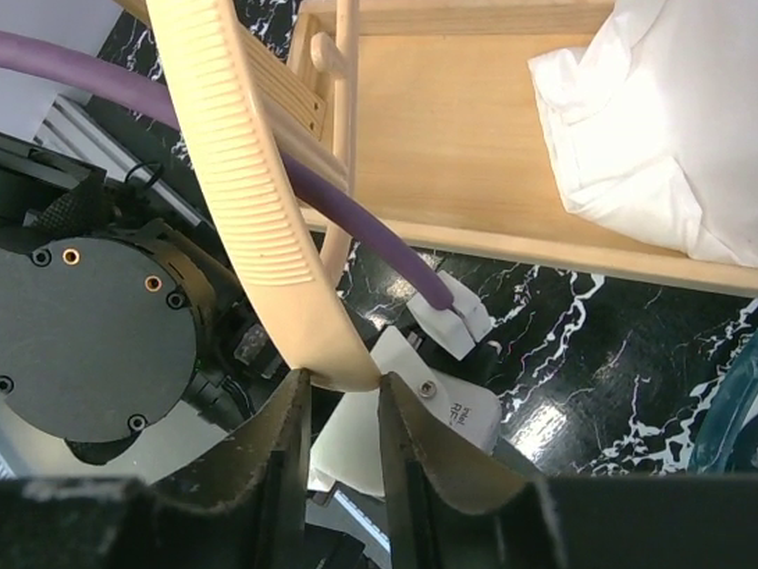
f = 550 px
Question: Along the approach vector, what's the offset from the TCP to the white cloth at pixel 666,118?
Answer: 33.0 cm

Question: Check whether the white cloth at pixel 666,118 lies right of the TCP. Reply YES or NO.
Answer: YES

